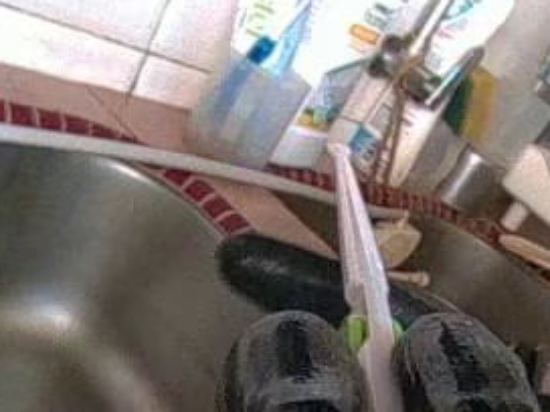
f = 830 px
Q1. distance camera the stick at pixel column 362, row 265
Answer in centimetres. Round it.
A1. 13 centimetres from the camera.

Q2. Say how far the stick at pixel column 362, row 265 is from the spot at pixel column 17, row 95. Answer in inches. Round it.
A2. I'd say 18 inches.

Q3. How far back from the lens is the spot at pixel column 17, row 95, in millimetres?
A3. The camera is 540 millimetres from the spot at pixel column 17, row 95.

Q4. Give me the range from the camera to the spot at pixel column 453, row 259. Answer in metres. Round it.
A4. Looks like 0.90 metres.

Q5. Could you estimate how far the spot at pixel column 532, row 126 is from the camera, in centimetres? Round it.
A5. Depth: 96 centimetres.

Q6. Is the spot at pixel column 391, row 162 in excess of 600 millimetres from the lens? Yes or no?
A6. Yes.

